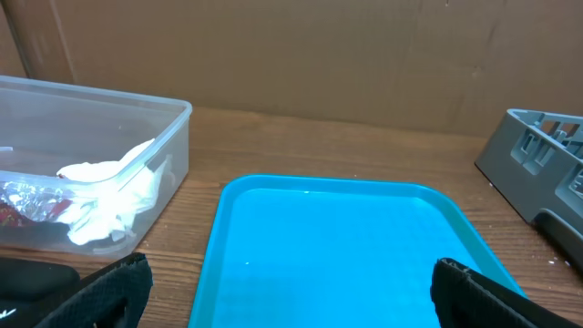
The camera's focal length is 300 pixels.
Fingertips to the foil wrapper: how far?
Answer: I estimate 0.273 metres.
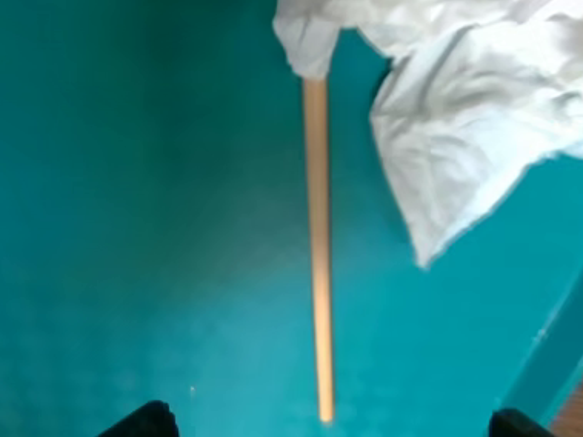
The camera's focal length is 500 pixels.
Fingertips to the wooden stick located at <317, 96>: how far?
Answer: I estimate 0.092 metres.
